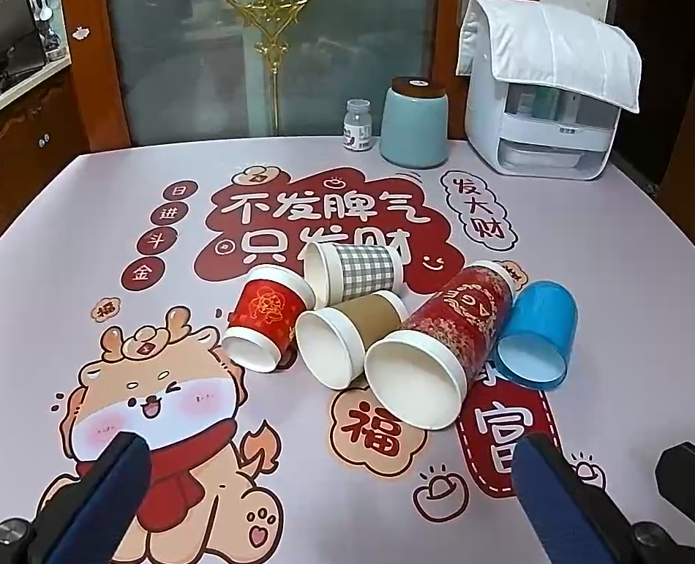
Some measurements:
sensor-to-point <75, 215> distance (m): 0.61
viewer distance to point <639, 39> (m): 2.33
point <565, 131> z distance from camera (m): 0.66
